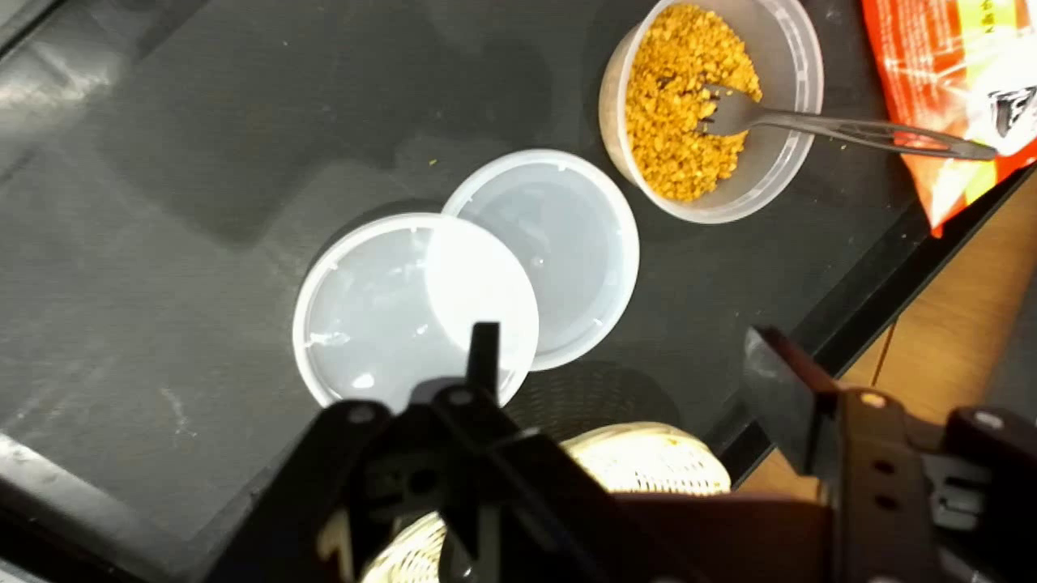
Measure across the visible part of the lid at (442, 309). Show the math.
Physical size ≈ 11.7 cm
Endpoints: (293, 322), (535, 302)
Size in the image = sqrt((535 - 293)^2 + (322 - 302)^2) = 243 px
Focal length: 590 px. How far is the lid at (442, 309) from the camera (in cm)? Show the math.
Depth = focal length * physical size / size in the image = 590 * 11.7 / 243 = 28.4 cm
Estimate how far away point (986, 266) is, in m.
0.445
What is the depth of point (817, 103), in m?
0.305
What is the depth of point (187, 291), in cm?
26.8
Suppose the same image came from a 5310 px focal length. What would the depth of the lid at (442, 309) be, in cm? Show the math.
Depth = focal length * physical size / size in the image = 5310 * 11.7 / 243 = 255.7 cm
